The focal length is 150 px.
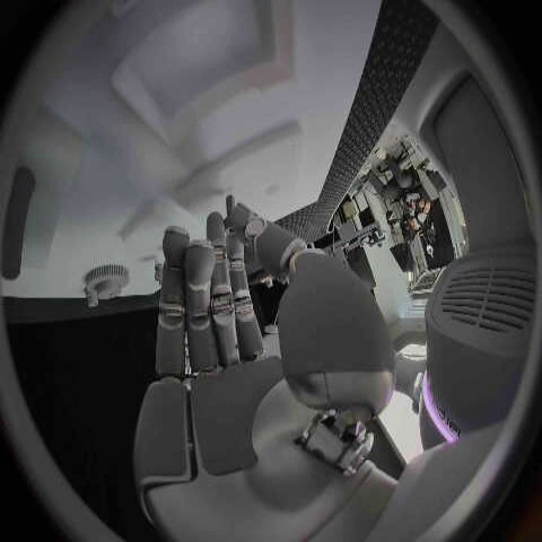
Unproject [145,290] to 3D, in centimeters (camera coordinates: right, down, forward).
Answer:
(-24.7, 3.4, 24.6)

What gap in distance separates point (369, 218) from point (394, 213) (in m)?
1.74

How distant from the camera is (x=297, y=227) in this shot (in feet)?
1.18

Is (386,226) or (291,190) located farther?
(386,226)

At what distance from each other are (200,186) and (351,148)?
0.18m

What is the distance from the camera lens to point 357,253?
133.8cm

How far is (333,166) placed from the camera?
6.94 inches

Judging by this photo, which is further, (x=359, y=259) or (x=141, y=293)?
(x=359, y=259)

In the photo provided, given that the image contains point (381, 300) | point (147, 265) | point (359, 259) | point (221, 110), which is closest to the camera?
point (221, 110)

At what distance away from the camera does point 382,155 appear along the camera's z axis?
5.295 ft

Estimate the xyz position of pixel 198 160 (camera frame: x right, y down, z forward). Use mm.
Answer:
(-49, -62, 91)

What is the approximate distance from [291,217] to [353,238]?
3.964 feet

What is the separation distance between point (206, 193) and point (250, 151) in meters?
0.05

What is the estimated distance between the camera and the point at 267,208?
0.658ft

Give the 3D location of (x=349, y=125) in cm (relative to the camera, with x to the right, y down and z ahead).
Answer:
(8.4, -11.7, 11.3)

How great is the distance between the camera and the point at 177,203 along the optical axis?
115 mm

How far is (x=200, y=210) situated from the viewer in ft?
0.45

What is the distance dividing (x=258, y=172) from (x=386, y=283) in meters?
3.95

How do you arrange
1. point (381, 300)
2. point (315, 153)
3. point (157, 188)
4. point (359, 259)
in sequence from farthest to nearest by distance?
point (381, 300), point (359, 259), point (315, 153), point (157, 188)

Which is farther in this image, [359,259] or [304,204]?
[359,259]

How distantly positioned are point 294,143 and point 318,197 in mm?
156

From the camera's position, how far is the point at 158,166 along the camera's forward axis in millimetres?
76

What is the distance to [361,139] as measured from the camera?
137 mm
